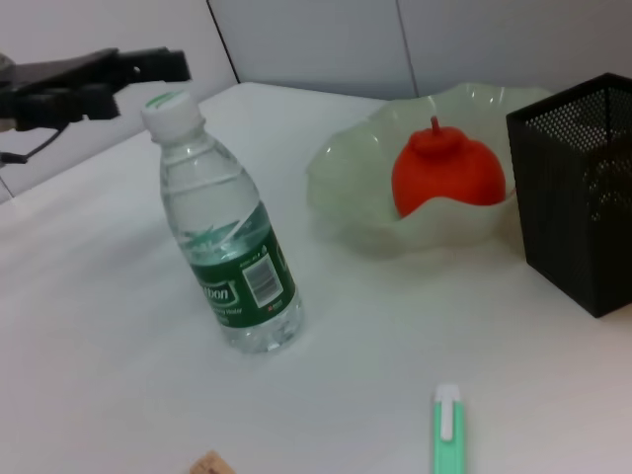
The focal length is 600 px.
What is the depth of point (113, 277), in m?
0.56
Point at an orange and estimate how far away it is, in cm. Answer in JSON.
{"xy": [449, 173], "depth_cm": 43.2}
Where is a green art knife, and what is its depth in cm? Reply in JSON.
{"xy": [446, 434], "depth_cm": 30.0}
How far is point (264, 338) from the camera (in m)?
0.40
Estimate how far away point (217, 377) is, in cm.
40.0
